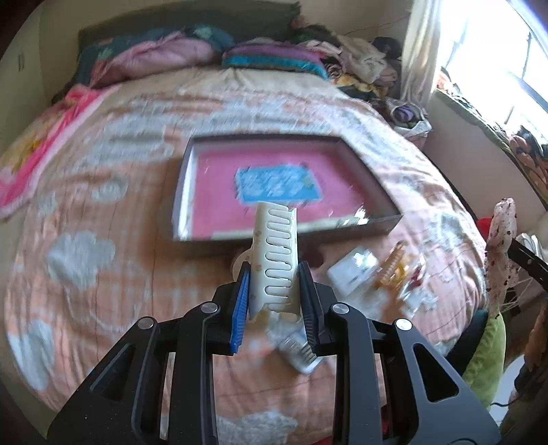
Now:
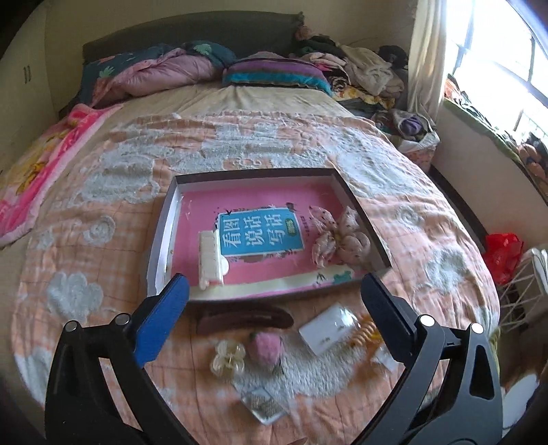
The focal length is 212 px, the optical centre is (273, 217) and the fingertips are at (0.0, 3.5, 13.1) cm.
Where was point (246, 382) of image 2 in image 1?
[280, 328]
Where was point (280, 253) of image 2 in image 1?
[301, 202]
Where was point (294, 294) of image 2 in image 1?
[319, 234]
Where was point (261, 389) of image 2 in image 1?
[296, 333]
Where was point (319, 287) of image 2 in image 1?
[341, 227]
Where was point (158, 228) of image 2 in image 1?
[180, 177]
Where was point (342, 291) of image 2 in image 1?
[361, 235]
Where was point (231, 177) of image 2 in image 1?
[246, 140]
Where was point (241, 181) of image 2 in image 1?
[256, 143]
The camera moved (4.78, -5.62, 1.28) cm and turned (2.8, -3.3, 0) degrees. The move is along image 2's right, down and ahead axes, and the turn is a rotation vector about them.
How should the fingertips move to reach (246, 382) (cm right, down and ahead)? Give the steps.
In image 1: (280, 328)
Lens distortion: too large to triangulate
Depth ≈ 17.8 cm
Right of the camera ≈ -3.0 cm
Down from the camera ≈ 18.0 cm
Offset = (right, down, depth) - fingertips = (-3.0, 18.0, 17.8) - (0.0, 3.5, 13.1) = (-3.0, 14.5, 4.7) cm
Would closing now pinch that exact spot? no
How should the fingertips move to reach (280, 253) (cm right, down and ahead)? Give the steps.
In image 1: (301, 202)
Lens distortion: small
Corrected for the turn = (301, 202) rotated by (-2.8, 3.3, 0) degrees = (313, 212)
Disparity in y = 212 - 253 = -41 px
Pixels from centre = 212 - 217 = -5 px
Depth = (focal length · move down - pixels from centre · move ahead) / disparity = (212 · (-5.62) - (-5) · 1.28) / (-41) = (-1191.44 - (-6.4)) / (-41) = -1185.04 / (-41) = 28.9 cm
Right of the camera = (x - centre x) · depth / focal length = (280 - 273) · 28.9 / 212 = 1.0 cm
Down from the camera = (y - centre y) · depth / focal length = (253 - 217) · 28.9 / 212 = 4.9 cm
Offset = (right, down, depth) - fingertips = (1.0, 4.9, 28.9) - (0.0, 3.5, 13.1) = (1.0, 1.4, 15.8) cm
Would closing now pinch that exact spot? no
